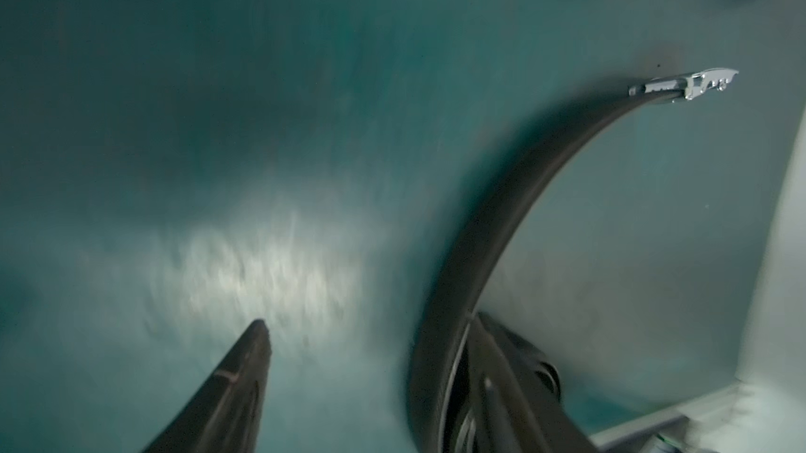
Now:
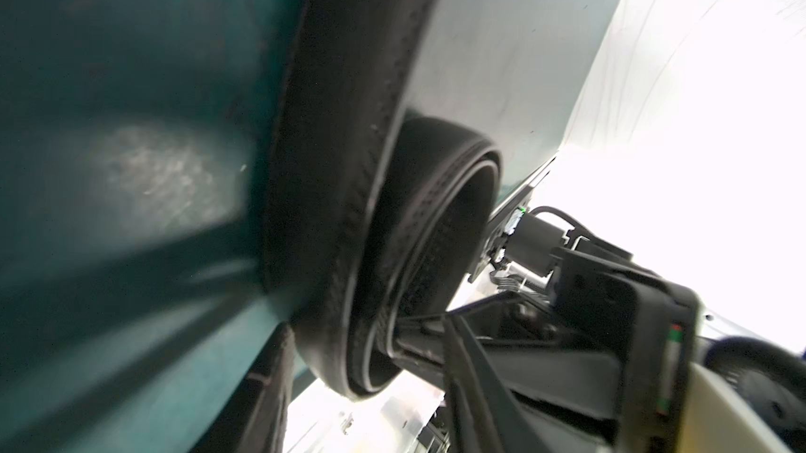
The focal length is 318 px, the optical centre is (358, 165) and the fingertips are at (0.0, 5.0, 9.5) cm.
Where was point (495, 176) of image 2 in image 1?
[553, 383]
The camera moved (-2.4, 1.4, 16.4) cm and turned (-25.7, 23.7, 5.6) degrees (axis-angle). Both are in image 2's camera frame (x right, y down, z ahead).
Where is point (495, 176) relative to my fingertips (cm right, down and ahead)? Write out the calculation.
Same point in image 1: (553, 383)
Lens distortion: small
Corrected for the turn = (553, 383) rotated by (25.7, -23.7, -5.6) degrees = (394, 189)
Disparity in x = 394 - 495 = -101 px
Pixels from centre = 394 - 358 = 36 px
Depth = (focal length * move right - pixels from centre * move ahead) / disparity = (318 * (-2.4) - 36 * 16.4) / (-101) = (-763.2 - 590.4) / (-101) = -1353.6 / (-101) = 13.4 cm
Right of the camera = (x - centre x) * depth / focal length = (495 - 358) * 13.4 / 318 = 5.8 cm
Down from the camera = (y - centre y) * depth / focal length = (176 - 165) * 13.4 / 318 = 0.5 cm
From the fingertips = (right, down, depth) - fingertips = (5.8, 0.5, 13.4) - (0.0, 5.0, 9.5) = (5.8, -4.5, 3.9) cm
Would the fingertips close on that exact spot? no
